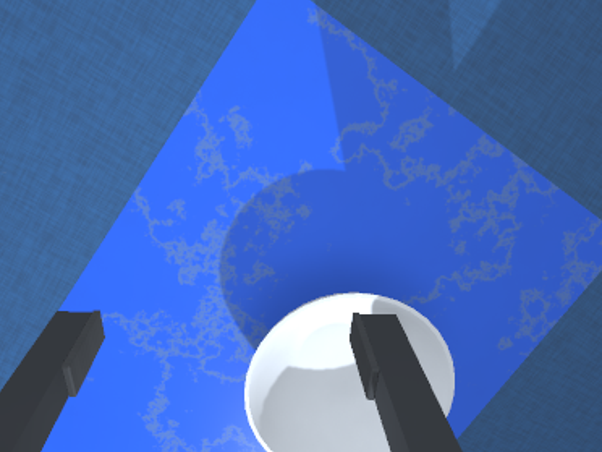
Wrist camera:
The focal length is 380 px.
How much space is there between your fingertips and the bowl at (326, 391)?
0.223 m.
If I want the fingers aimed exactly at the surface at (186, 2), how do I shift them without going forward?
Left by 0.037 m, up by 0.113 m.
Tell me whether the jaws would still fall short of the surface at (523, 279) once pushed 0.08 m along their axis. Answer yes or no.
Yes.
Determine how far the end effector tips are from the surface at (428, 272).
0.221 m.
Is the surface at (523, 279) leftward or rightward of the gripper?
Right.
